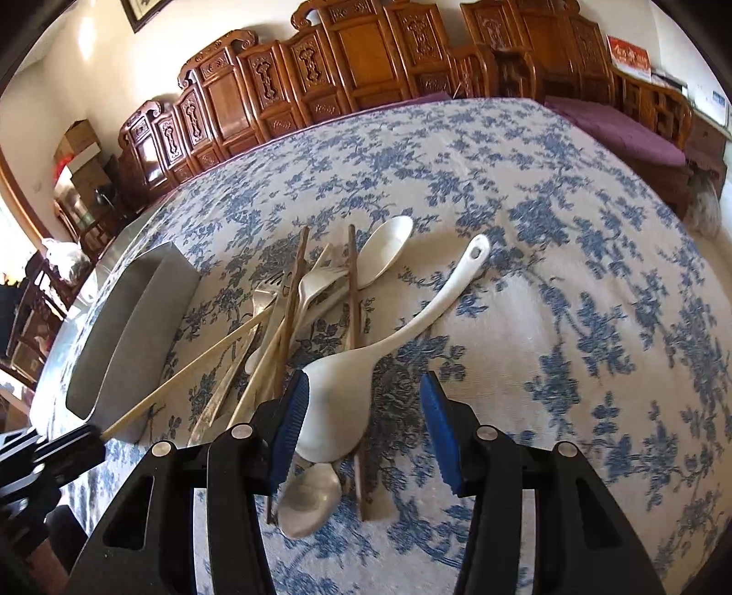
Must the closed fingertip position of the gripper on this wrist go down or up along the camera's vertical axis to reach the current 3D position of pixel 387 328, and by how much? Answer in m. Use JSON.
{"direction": "up", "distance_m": 0.025}

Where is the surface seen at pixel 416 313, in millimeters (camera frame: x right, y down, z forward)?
(32, 3, 172)

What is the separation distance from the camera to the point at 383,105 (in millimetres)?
962

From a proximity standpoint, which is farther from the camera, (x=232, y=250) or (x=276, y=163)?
(x=276, y=163)

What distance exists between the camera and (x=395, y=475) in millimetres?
118

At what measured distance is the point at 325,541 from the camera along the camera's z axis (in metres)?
0.103

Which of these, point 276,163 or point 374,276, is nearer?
point 374,276

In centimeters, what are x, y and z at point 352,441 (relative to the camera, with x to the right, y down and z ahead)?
(-0.6, 6.4, 12.6)

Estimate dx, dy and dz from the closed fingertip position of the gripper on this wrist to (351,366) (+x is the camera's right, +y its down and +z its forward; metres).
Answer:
(-0.008, -0.008, 0.010)

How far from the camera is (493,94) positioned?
478mm

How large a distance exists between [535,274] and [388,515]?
167 mm

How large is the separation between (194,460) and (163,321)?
20.9cm

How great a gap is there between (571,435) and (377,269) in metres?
0.160

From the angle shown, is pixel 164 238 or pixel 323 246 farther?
pixel 164 238

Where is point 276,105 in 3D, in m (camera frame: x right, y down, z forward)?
(-0.403, -0.935, 1.002)

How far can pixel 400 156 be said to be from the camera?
0.319 meters

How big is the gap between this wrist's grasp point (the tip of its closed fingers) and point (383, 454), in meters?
0.036

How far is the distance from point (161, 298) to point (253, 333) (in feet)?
0.392

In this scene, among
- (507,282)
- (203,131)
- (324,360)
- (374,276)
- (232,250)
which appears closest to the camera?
(324,360)

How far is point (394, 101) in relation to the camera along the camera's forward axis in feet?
3.095

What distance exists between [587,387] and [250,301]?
0.248 meters

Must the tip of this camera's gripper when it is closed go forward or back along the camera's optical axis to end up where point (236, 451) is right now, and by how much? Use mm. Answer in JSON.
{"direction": "back", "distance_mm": 62}

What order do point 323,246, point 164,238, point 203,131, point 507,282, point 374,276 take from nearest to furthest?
point 507,282, point 374,276, point 323,246, point 164,238, point 203,131

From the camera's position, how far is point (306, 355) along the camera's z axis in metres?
0.176

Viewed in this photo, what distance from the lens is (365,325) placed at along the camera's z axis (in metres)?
0.177

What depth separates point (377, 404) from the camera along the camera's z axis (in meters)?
0.144

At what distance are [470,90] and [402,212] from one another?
0.770 meters
